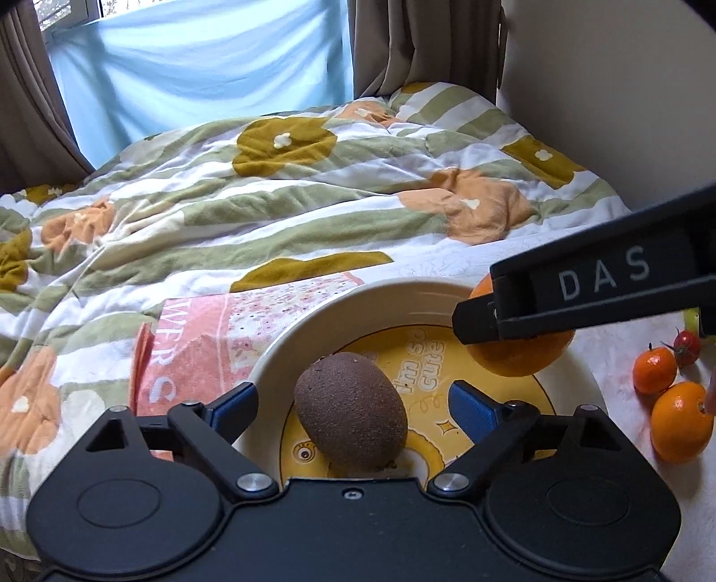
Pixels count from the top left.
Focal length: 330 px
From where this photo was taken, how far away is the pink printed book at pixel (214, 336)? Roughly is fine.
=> 22cm
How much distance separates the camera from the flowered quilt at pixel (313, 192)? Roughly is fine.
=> 64cm
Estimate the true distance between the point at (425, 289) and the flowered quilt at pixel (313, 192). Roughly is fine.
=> 51cm
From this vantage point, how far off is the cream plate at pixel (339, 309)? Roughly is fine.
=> 19cm
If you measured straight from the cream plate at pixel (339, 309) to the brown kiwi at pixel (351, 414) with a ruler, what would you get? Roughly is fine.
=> 7cm
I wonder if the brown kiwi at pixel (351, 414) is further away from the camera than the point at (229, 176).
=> no
